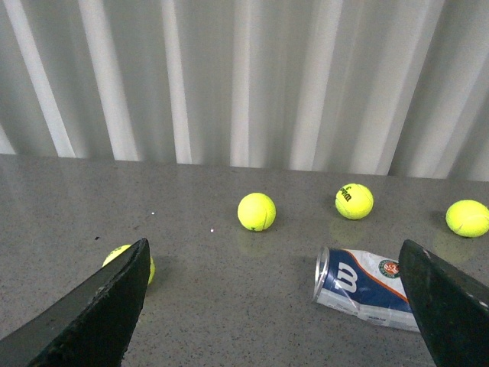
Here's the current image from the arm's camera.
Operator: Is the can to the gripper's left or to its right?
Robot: To reach the can, the hand has to go right.
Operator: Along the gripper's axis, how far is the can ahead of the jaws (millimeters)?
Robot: The approach depth from the fingertips to the can is about 195 mm.
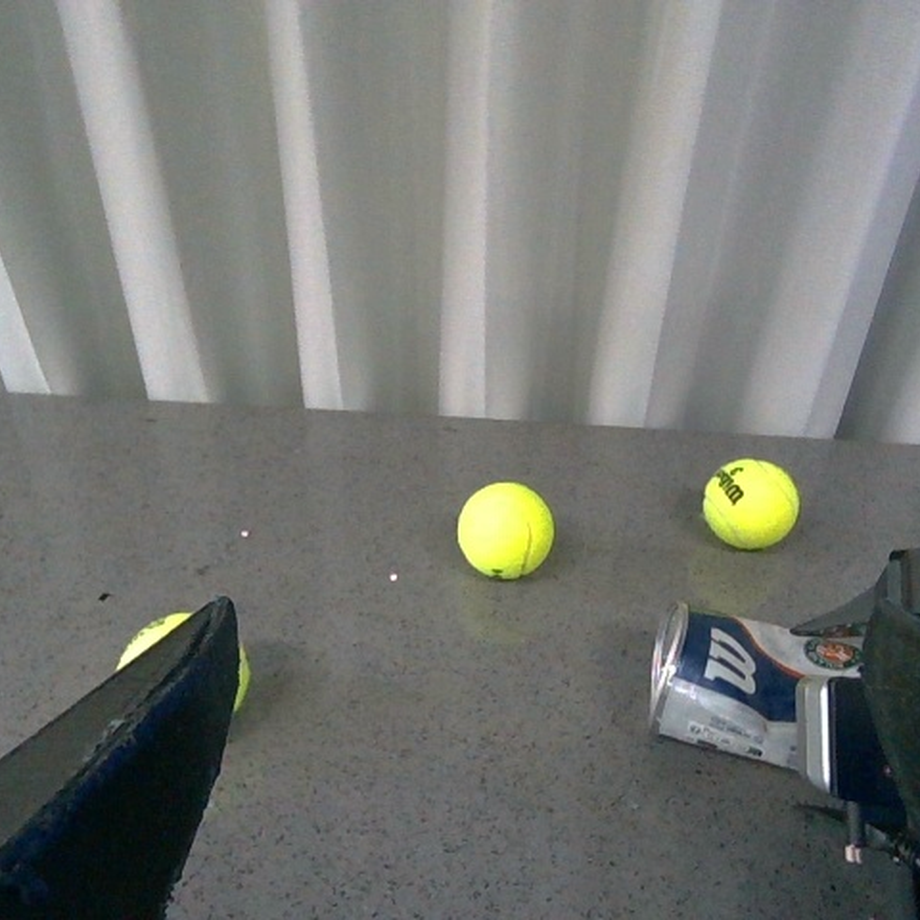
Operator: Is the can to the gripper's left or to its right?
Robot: To reach the can, the hand has to go right.
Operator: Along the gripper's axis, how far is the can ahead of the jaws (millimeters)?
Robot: The approach depth from the fingertips to the can is about 206 mm.
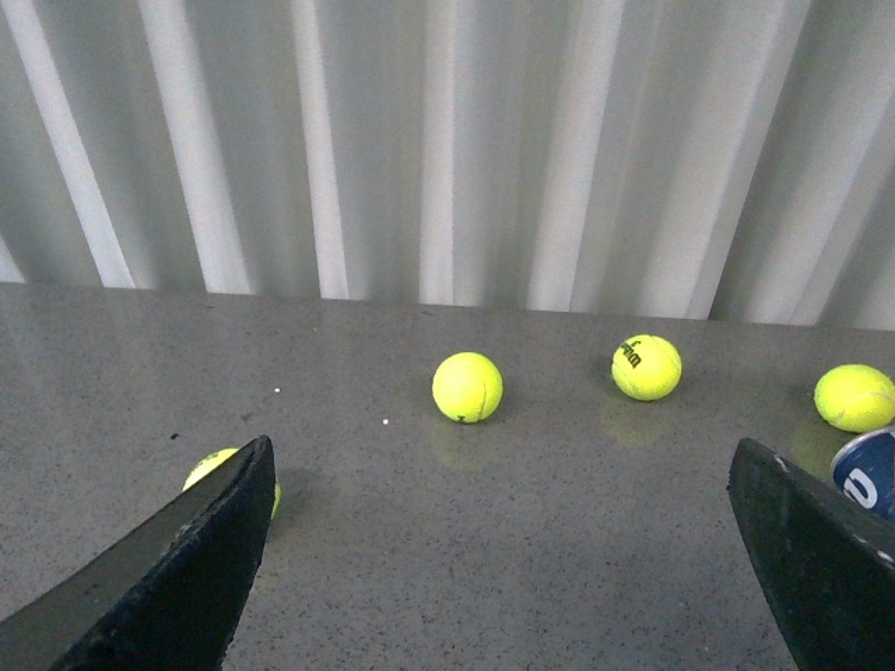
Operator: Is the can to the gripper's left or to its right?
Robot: To reach the can, the hand has to go right.
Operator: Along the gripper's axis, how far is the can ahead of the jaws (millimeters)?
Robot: The approach depth from the fingertips to the can is about 222 mm.
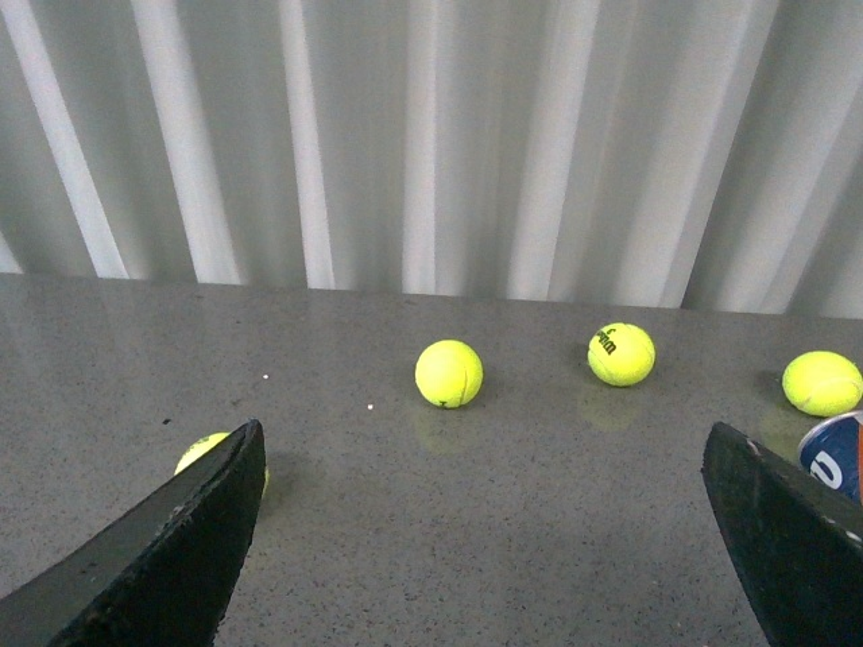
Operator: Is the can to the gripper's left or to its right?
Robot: To reach the can, the hand has to go right.
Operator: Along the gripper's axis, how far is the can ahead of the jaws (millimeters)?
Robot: The approach depth from the fingertips to the can is about 218 mm.
